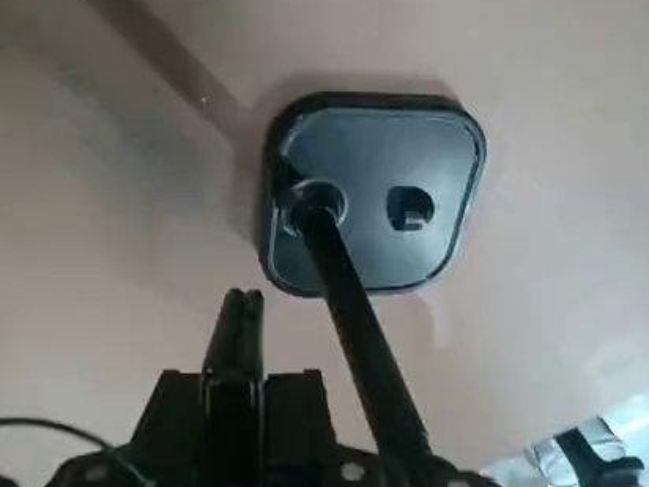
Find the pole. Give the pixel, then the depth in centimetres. x=348, y=298, 27.5 cm
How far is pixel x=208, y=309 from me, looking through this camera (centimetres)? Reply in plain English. The depth of pixel x=208, y=309 is 39.9 cm.
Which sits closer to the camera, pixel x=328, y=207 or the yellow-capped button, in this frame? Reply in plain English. I can't see the yellow-capped button here.
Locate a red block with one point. I don't see a red block.
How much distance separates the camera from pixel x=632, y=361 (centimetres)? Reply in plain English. The depth of pixel x=632, y=361 is 55.4 cm.
